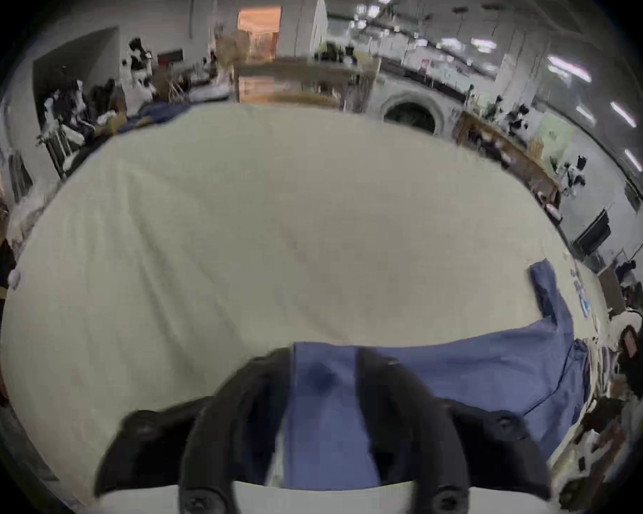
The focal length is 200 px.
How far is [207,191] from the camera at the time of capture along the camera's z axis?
244mm

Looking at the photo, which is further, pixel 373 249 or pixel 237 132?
pixel 237 132

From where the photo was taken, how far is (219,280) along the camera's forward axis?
17.7 cm

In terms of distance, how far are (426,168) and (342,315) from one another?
41.7cm

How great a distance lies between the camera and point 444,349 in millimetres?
139

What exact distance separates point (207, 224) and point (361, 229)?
0.615ft

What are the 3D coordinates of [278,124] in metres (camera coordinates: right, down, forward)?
(-0.107, -0.338, 0.433)

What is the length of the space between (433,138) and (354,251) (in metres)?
0.73

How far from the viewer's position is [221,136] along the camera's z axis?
357mm

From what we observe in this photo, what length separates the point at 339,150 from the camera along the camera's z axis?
37.3cm

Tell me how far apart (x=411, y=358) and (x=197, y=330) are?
180 millimetres

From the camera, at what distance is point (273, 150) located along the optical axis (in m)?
0.34

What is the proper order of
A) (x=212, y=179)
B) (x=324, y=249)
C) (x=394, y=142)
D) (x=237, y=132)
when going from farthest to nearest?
(x=394, y=142), (x=237, y=132), (x=212, y=179), (x=324, y=249)

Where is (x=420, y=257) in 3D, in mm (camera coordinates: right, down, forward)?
(126, 0, 237)

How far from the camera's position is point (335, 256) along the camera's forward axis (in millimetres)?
216

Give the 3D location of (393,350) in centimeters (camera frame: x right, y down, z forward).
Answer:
(5.6, 7.2, 13.9)

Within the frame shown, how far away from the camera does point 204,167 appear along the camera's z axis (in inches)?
11.00

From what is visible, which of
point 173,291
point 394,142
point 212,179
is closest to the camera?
point 173,291

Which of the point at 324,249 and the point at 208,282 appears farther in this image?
the point at 324,249

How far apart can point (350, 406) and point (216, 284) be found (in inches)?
6.13

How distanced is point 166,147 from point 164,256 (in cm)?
32.4

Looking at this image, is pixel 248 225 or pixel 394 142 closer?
pixel 248 225

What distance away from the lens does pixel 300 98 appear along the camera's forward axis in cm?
115.4
